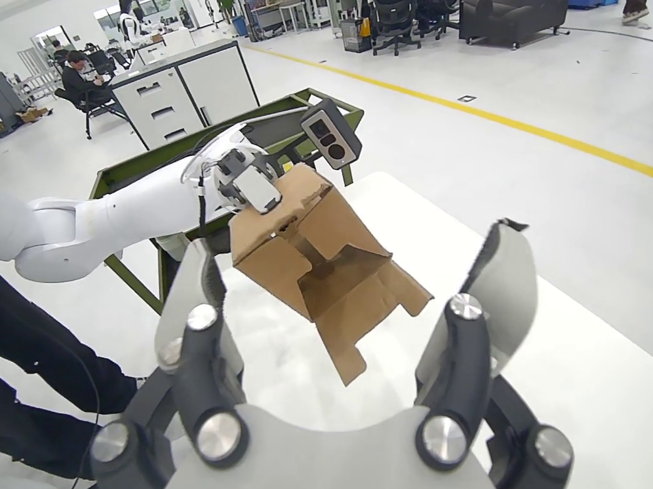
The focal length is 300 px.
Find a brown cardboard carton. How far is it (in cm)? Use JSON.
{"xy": [294, 252], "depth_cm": 19.9}
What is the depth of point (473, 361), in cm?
6.7
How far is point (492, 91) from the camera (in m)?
2.563
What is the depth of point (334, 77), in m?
3.871
